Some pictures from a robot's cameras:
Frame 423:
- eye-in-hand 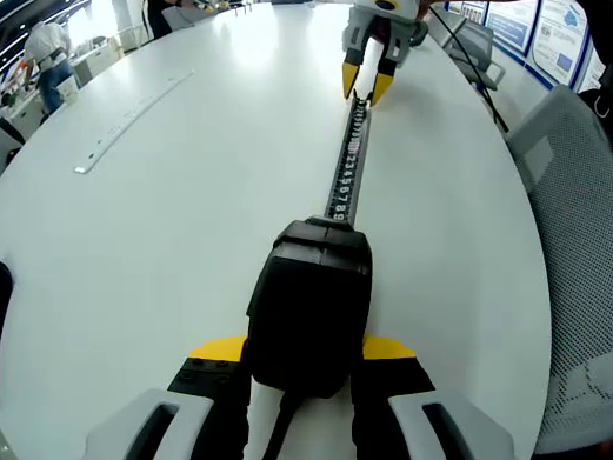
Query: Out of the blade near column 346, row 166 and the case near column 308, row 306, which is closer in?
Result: the case
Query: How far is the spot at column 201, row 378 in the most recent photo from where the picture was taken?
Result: 0.072m
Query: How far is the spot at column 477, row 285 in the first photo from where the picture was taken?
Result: 0.167m
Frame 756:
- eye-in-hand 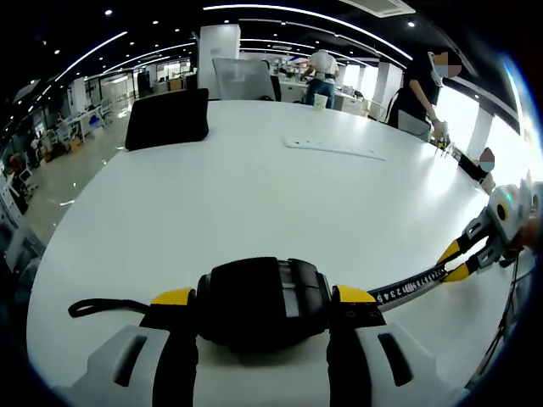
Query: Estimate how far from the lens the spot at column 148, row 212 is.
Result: 0.211m
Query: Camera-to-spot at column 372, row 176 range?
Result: 0.337m
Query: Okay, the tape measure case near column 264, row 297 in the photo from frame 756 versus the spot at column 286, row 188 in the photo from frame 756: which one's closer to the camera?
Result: the tape measure case near column 264, row 297 in the photo from frame 756
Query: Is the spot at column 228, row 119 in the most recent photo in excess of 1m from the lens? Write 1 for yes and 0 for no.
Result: 0
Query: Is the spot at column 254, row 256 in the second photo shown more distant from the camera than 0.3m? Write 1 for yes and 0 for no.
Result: 0
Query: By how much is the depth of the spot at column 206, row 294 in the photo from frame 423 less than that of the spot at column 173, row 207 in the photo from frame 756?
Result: 0.058m
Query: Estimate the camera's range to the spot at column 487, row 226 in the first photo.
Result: 0.198m
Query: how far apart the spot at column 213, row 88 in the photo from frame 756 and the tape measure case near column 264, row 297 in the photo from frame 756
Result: 3.730m
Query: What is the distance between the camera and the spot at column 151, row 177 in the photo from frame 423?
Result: 0.229m
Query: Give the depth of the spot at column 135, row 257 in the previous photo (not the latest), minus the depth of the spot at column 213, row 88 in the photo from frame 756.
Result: -2.620m
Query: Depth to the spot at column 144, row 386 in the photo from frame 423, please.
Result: 0.123m
